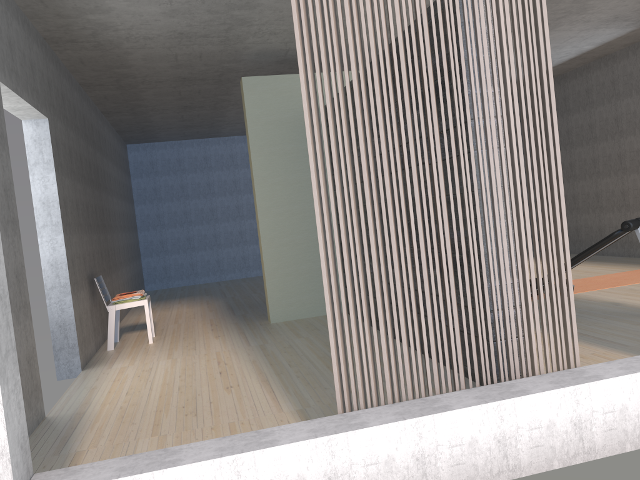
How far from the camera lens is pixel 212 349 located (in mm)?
4793

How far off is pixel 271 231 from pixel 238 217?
5266 millimetres

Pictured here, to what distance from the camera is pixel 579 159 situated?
27.3ft

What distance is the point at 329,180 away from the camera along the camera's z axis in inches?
84.9

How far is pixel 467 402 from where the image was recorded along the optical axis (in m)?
2.13

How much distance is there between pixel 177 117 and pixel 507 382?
23.6ft

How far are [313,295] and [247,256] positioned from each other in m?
5.26

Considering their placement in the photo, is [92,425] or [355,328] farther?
[92,425]

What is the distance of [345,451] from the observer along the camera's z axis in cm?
197

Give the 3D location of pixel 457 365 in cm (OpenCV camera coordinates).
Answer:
(83, 76, 334)

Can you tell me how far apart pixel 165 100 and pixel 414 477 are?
6.32 m

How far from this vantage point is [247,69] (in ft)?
20.5

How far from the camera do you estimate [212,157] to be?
10676mm

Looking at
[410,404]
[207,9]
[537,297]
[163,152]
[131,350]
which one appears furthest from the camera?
[163,152]

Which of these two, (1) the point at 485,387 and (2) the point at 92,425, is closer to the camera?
(1) the point at 485,387

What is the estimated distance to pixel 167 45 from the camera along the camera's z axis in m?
5.13

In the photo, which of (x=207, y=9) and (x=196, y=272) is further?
(x=196, y=272)

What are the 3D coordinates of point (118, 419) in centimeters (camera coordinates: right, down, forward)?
(-117, 104, 321)

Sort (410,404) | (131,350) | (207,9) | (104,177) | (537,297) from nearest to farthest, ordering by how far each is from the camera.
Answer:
(410,404)
(207,9)
(131,350)
(537,297)
(104,177)

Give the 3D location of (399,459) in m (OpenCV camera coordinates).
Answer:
(0.29, 0.80, 2.02)

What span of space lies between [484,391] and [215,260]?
8.92 metres

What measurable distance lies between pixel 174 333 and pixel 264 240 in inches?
53.2

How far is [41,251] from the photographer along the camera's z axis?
4.43 m
